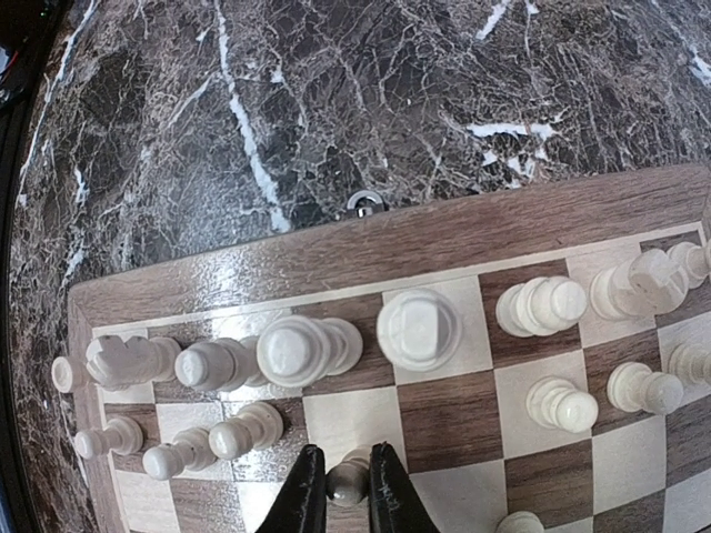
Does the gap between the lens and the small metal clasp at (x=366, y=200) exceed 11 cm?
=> yes
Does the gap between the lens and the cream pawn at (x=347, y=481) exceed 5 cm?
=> yes
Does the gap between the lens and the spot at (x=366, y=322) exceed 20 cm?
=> no
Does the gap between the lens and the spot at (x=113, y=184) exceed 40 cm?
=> no
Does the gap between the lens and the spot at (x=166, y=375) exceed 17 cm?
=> no
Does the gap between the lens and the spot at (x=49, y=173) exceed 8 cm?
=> yes
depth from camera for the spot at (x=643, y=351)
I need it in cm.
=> ~9.8 cm
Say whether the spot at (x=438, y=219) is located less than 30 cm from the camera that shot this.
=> yes
